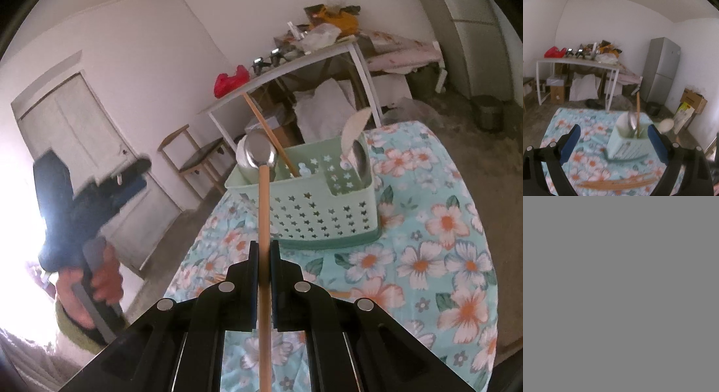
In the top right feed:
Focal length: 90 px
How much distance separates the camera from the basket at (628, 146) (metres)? It's roughly 0.213 m from the lens.
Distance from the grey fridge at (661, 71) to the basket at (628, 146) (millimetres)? approx 1957 mm
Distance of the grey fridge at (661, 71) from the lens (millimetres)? 1820 mm from the camera.
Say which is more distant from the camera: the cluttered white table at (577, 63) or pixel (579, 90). Pixel (579, 90) is the more distant one.
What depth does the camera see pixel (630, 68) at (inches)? Roughly 88.7 in.
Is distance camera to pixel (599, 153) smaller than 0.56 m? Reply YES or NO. YES
